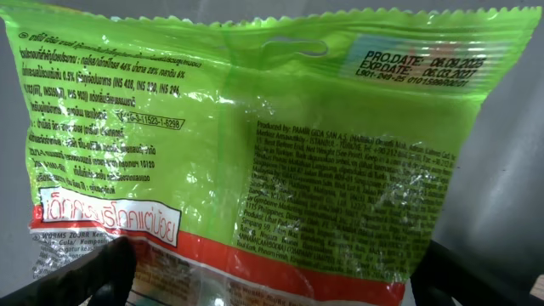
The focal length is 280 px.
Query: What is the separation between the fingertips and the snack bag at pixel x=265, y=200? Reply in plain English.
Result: Right now, the snack bag at pixel x=265, y=200 is 2.1 cm from the gripper tips.
